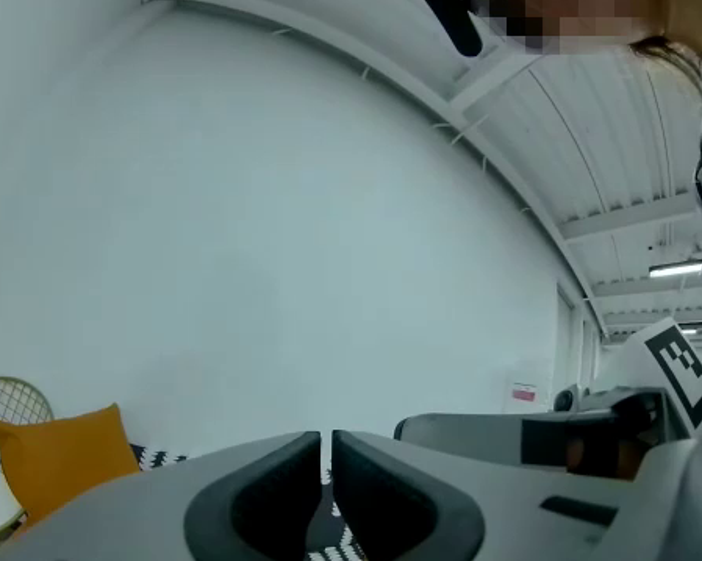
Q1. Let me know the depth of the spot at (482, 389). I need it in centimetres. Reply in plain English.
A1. 136.1 cm or so.

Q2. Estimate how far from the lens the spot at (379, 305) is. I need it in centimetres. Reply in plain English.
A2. Somewhere near 107.0 cm.

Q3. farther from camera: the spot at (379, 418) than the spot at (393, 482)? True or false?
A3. true

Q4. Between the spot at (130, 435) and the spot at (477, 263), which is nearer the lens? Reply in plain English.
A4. The spot at (130, 435) is closer to the camera.

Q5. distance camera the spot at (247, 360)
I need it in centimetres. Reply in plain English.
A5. Roughly 74.4 cm from the viewpoint.

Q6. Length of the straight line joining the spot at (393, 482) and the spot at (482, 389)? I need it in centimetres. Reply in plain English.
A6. It's about 168.6 cm.

